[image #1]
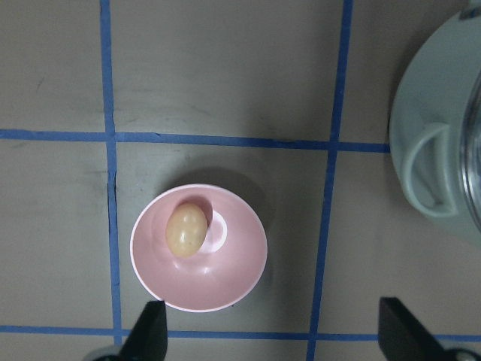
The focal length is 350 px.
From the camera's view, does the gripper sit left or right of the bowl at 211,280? Right.
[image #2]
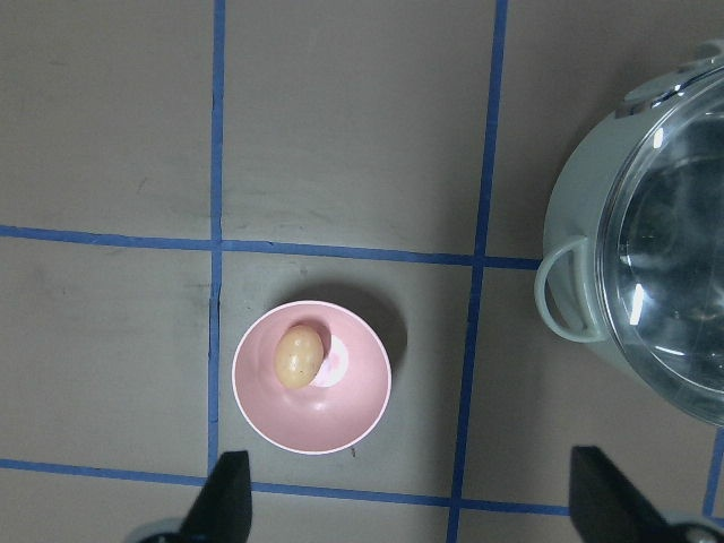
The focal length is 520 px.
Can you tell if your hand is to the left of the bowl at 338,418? No.
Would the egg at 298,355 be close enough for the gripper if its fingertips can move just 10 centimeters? No.
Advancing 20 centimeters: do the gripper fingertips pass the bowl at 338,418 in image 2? No.
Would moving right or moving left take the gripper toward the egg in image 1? Left.
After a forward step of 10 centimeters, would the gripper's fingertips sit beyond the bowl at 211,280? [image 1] No.
